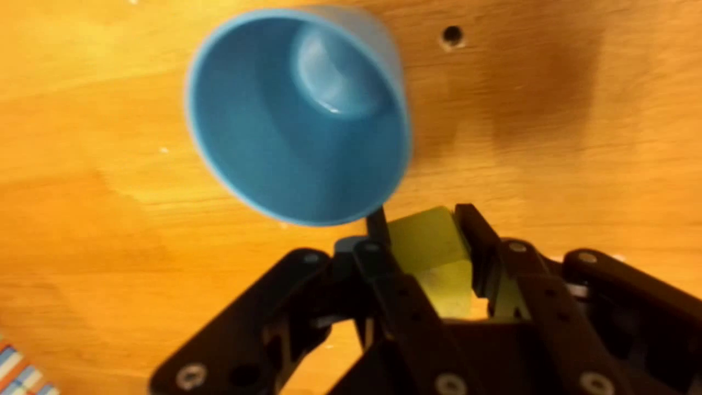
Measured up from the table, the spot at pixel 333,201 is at 7.5 cm.
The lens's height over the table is 19.9 cm.
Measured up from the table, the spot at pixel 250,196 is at 8.4 cm.
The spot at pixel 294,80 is 1.9 cm above the table.
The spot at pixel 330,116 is 1.8 cm above the table.
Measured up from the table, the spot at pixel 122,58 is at 0.0 cm.
